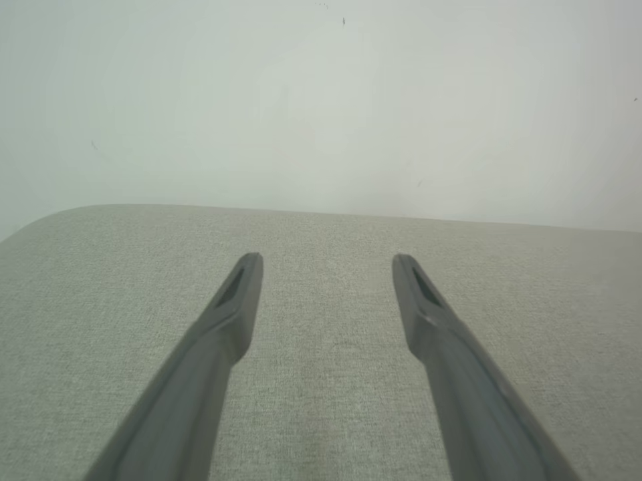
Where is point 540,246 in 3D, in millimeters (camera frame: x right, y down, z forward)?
(285, 7, 418)

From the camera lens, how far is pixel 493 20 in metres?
0.518

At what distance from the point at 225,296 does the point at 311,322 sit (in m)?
0.170

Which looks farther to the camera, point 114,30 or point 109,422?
point 114,30

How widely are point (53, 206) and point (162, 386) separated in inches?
27.45

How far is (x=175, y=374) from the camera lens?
0.065 m

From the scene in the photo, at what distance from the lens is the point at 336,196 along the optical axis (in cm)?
62.5

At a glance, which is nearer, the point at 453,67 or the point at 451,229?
the point at 451,229

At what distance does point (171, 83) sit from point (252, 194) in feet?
0.716

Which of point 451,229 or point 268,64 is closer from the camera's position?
point 451,229

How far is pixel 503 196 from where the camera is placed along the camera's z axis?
663 millimetres

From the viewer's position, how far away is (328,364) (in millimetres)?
221

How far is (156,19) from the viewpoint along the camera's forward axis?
47.2cm

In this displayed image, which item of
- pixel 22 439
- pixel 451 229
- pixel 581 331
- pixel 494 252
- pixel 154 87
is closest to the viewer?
pixel 22 439

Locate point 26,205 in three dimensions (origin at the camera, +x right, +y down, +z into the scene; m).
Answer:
(-0.542, -0.066, 0.570)

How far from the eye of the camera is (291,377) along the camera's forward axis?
0.210 metres

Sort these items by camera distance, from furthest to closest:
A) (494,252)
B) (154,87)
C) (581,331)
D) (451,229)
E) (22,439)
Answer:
(154,87), (451,229), (494,252), (581,331), (22,439)

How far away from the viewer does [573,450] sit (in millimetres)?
187

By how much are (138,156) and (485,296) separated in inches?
22.42

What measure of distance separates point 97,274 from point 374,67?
0.493 m

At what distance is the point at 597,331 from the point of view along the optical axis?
0.274m

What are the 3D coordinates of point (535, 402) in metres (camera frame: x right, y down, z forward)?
(0.145, 0.109, 0.210)

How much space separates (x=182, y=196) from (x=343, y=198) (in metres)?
0.300
